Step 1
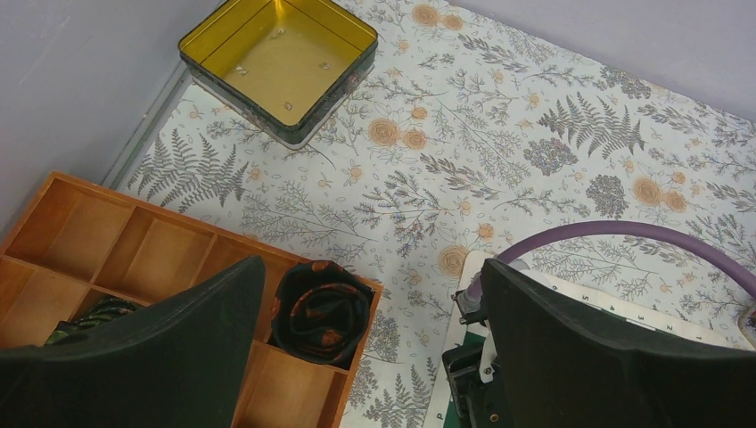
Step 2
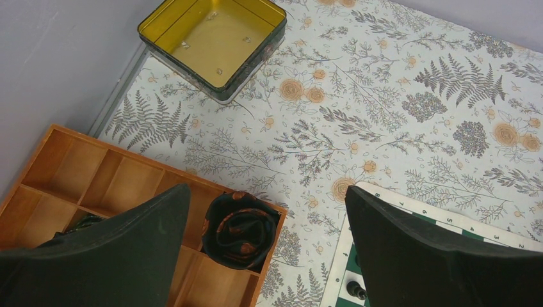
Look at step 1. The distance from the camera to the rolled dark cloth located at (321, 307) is 35.9 centimeters.
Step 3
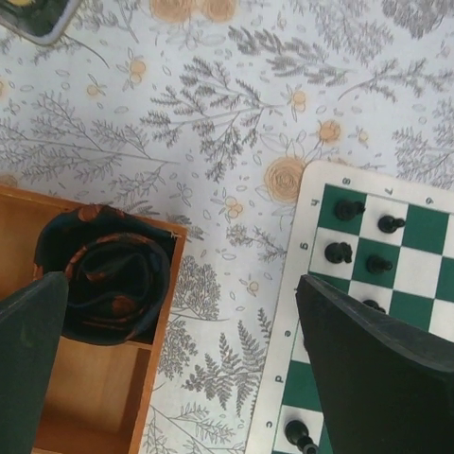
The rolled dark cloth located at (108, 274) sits 28.0 centimeters from the camera.
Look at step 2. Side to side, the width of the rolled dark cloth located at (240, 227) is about 8.4 centimeters.
